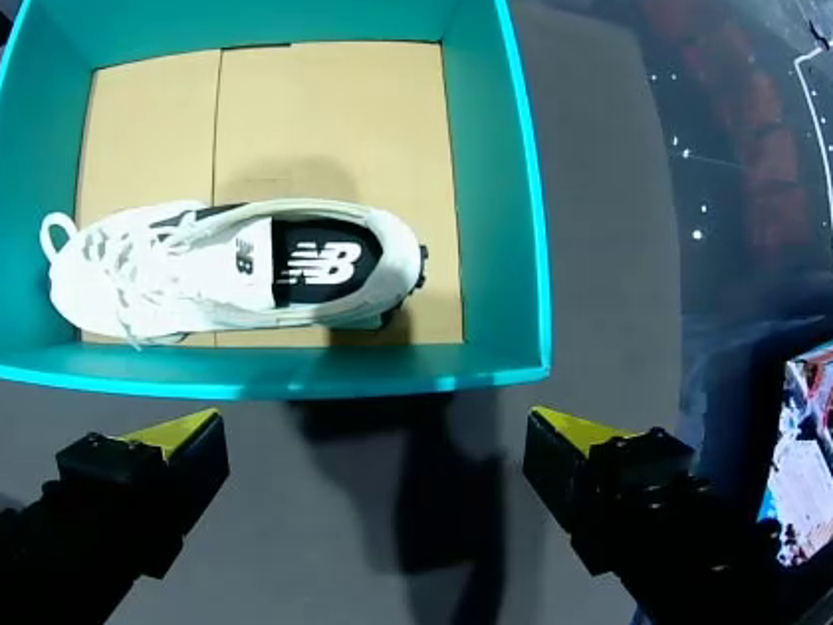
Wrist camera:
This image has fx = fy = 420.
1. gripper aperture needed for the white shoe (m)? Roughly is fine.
0.07
